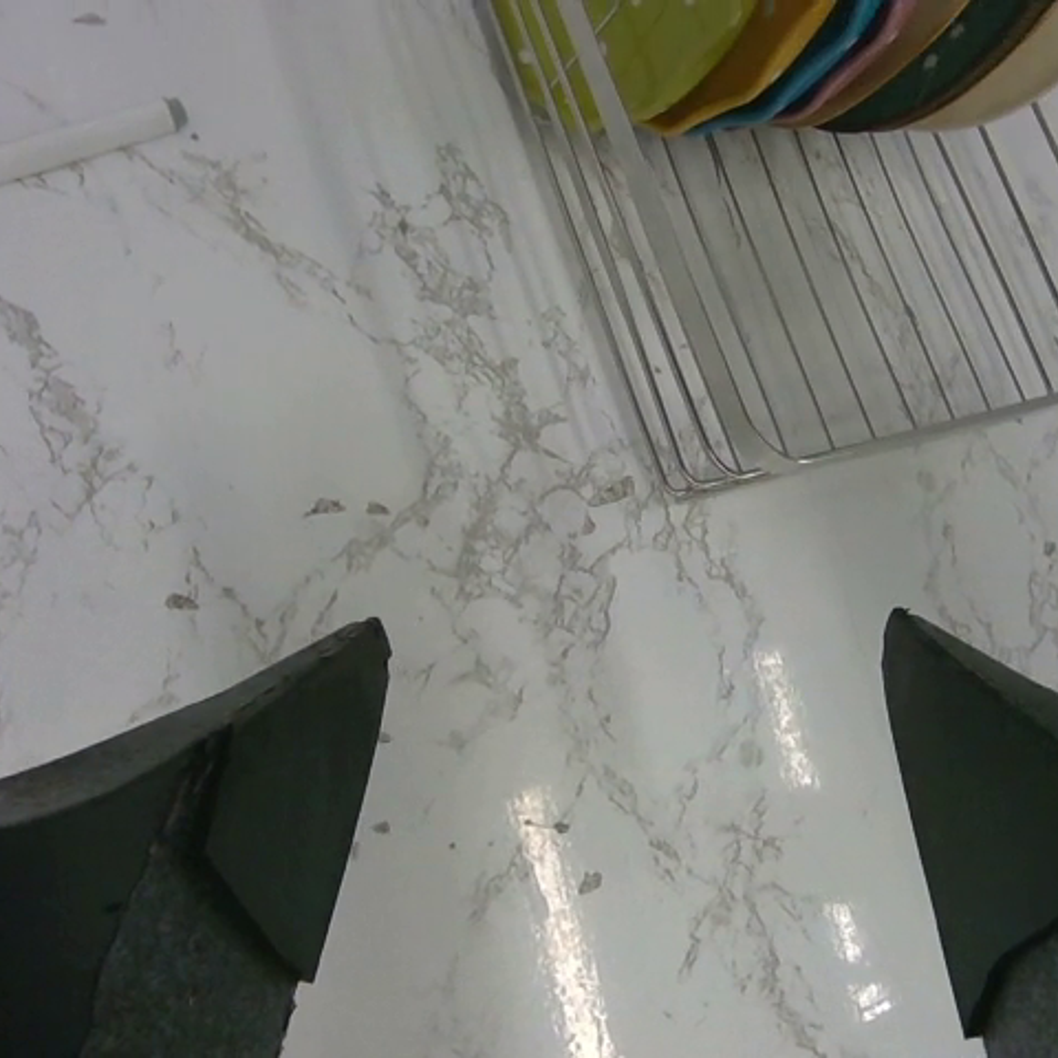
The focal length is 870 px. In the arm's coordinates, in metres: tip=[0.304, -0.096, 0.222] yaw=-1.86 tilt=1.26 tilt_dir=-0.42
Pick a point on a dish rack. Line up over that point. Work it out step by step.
Dish rack: pixel (812, 298)
Spot straight below the gripper: (421, 756)
Gap right in the image ≈ 0.193 m
Gap up in the image ≈ 0.258 m
Image right, in the arm's axes = (cos(yaw), sin(yaw)) = (cos(-1.86), sin(-1.86)) = (-0.285, -0.958)
Image up, in the arm's axes = (-sin(yaw), cos(yaw)) = (0.958, -0.285)
Move = gap right · image right + gap up · image up = 0.193 · (-0.285, -0.958) + 0.258 · (0.958, -0.285) = (0.192, -0.258) m
New position = tip + move = (0.304, -0.096) + (0.192, -0.258) = (0.496, -0.354) m
Length of the move = √(0.192² + (-0.258)²) = 0.322 m
Already lined up (within 0.02 m)? 0.322 ≥ 0.02, so no
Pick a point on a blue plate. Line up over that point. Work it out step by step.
Blue plate: pixel (836, 45)
Spot straight below the gripper: (421, 756)
Gap right in the image ≈ 0.124 m
Gap up in the image ≈ 0.282 m
Image right, in the arm's axes = (cos(yaw), sin(yaw)) = (cos(-1.86), sin(-1.86)) = (-0.285, -0.958)
Image up, in the arm's axes = (-sin(yaw), cos(yaw)) = (0.958, -0.285)
Move = gap right · image right + gap up · image up = 0.124 · (-0.285, -0.958) + 0.282 · (0.958, -0.285) = (0.235, -0.199) m
New position = tip + move = (0.304, -0.096) + (0.235, -0.199) = (0.539, -0.295) m
Length of the move = √(0.235² + (-0.199)²) = 0.308 m
Already lined up (within 0.02 m)? 0.308 ≥ 0.02, so no
